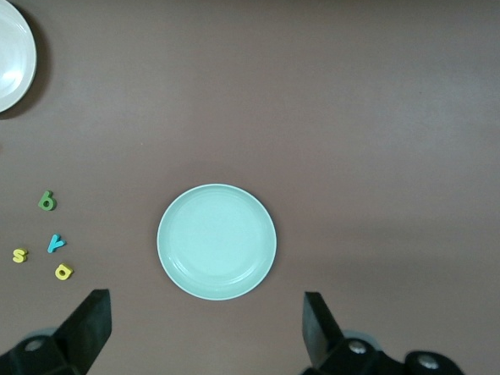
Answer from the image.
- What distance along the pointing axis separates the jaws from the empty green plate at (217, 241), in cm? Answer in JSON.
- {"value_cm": 38.9}
